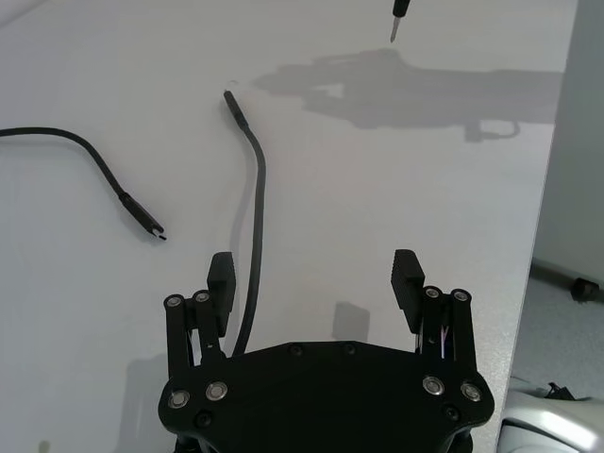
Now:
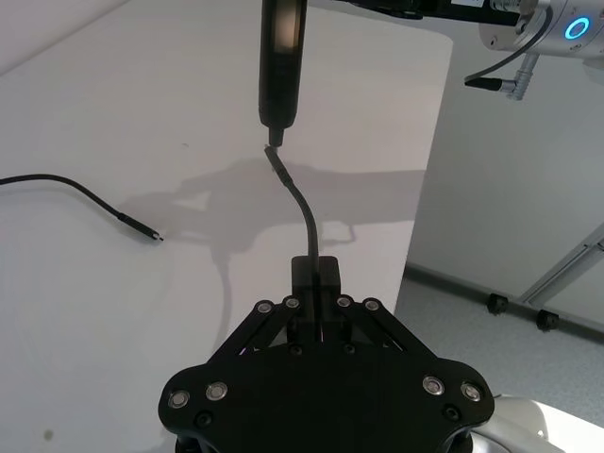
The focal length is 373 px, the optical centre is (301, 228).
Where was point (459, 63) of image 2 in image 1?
out of view
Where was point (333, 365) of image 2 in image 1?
on the gripper
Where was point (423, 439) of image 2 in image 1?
on the gripper
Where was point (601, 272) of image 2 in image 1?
out of view
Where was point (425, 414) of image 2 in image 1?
on the gripper
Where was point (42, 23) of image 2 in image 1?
out of view
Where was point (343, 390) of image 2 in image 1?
on the gripper
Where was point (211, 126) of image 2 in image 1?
[264, 60]
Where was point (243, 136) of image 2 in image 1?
[303, 70]
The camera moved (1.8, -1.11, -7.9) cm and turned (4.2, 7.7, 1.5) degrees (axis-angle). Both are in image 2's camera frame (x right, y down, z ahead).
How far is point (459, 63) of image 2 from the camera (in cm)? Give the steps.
In image 1: out of view, so can't triangulate
Depth by eye ≈ 67.2 cm
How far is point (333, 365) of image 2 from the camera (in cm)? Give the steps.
In image 1: it moves with the camera, so can't triangulate
Depth by eye ≈ 10.8 cm
